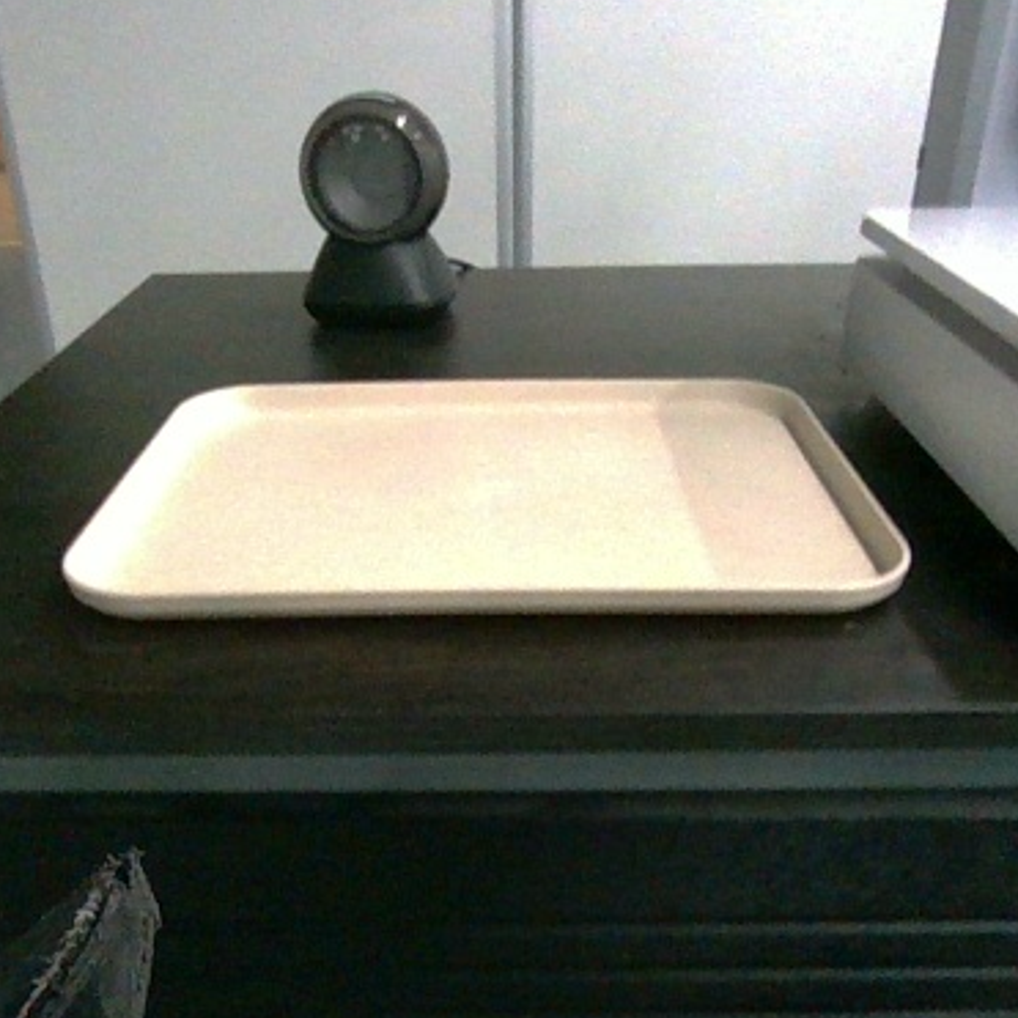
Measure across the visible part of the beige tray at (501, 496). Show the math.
True size ≈ 30.6 cm
Endpoints: (105, 500), (870, 494)
Size in the image = sqrt((870 - 105)^2 + (500 - 494)^2) = 765 px
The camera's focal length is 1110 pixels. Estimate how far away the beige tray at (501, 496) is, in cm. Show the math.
Depth = focal length * true size / size in the image = 1110 * 30.6 / 765 = 44.4 cm
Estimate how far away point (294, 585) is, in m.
0.408
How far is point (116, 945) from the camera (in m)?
0.093
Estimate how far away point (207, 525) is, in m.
0.456
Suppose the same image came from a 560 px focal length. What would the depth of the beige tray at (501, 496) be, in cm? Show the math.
Depth = focal length * true size / size in the image = 560 * 30.6 / 765 = 22.4 cm
